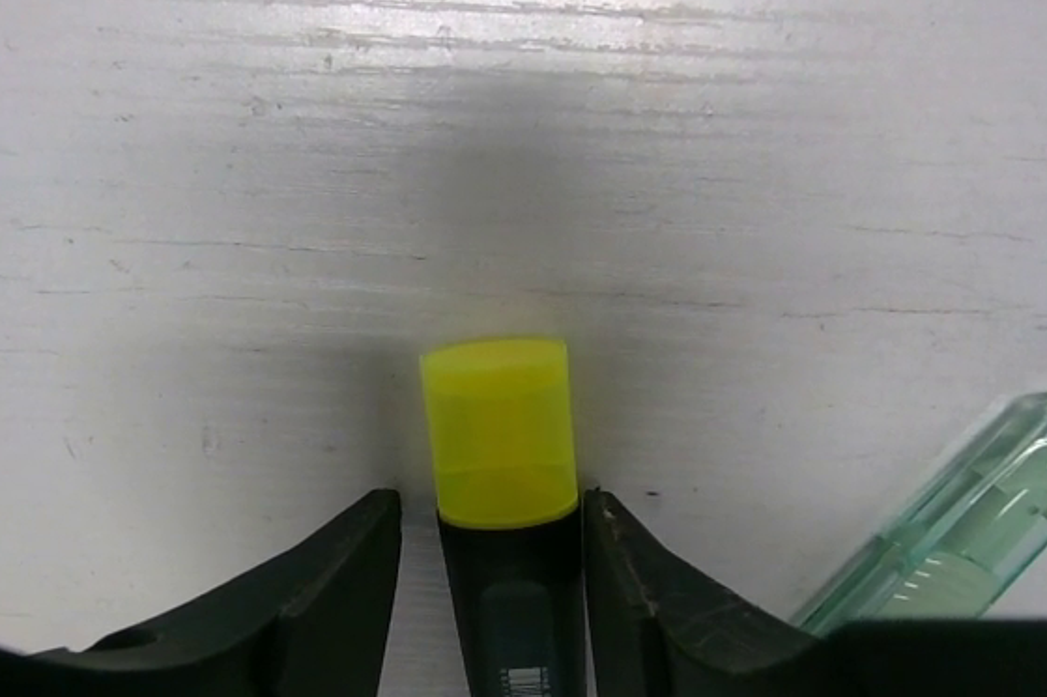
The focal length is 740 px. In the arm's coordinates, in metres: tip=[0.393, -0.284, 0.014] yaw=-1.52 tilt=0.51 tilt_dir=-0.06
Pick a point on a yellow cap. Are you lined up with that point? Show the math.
Yellow cap: at (498, 395)
Where the gripper would land: (488, 504)
Error right in the picture ≈ 0.001 m
Error up in the picture ≈ 0.029 m
Picture right, in the arm's axes = (cos(yaw), sin(yaw)) = (cos(-1.52), sin(-1.52)) = (0.051, -0.999)
Picture up, in the arm's axes = (-sin(yaw), cos(yaw)) = (0.999, 0.051)
Move = error right * picture right + error up * picture up = 0.001 * (0.051, -0.999) + 0.029 * (0.999, 0.051) = (0.029, 0.000) m
New position = tip + move = (0.393, -0.284) + (0.029, 0.000) = (0.422, -0.284) m
Length of the move = sqrt(0.029^2 + 0.000^2) = 0.029 m
Lined up (within 0.02 m)? 0.029 >= 0.02, so no
